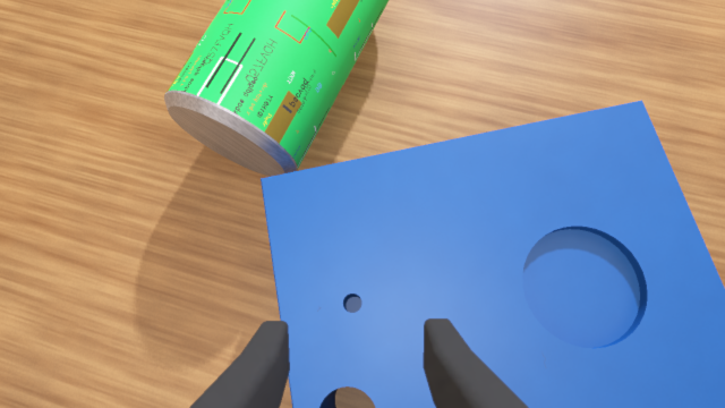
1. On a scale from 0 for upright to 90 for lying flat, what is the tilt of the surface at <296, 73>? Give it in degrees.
46
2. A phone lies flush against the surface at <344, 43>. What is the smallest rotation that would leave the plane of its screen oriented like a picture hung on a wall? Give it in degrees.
21
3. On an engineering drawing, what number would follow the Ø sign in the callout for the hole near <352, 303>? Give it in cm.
0.7
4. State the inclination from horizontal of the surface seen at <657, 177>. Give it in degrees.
0
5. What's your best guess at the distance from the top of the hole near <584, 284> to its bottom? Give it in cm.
0.5
